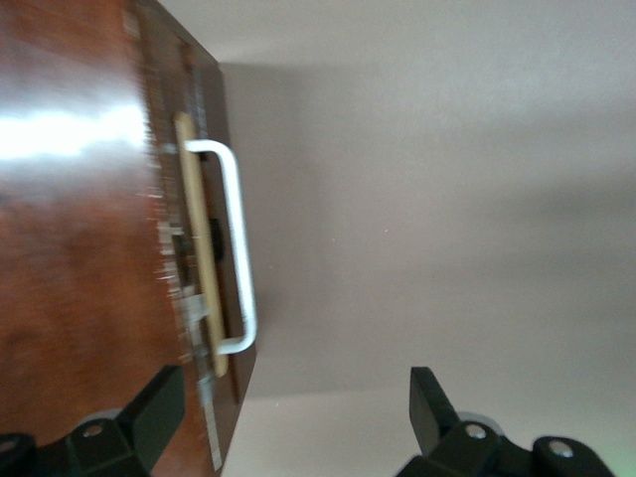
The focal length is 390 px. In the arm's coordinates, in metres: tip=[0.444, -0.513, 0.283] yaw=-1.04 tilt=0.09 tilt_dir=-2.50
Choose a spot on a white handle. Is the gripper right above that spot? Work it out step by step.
White handle: at (231, 345)
Where the gripper would land: (309, 251)
Gap right in the image ≈ -0.060 m
Gap up in the image ≈ -0.043 m
Image right, in the arm's axes = (cos(yaw), sin(yaw)) = (cos(-1.04), sin(-1.04)) = (0.506, -0.862)
Image up, in the arm's axes = (-sin(yaw), cos(yaw)) = (0.862, 0.506)
Move = gap right × image right + gap up × image up = -0.060 × (0.506, -0.862) + (-0.043) × (0.862, 0.506) = (-0.067, 0.030) m
Goal = tip + move = (0.444, -0.513) + (-0.067, 0.030) = (0.377, -0.483) m
Distance to move = √((-0.067)² + 0.030²) = 0.073 m
Lined up (within 0.02 m)? 0.073 ≥ 0.02, so no
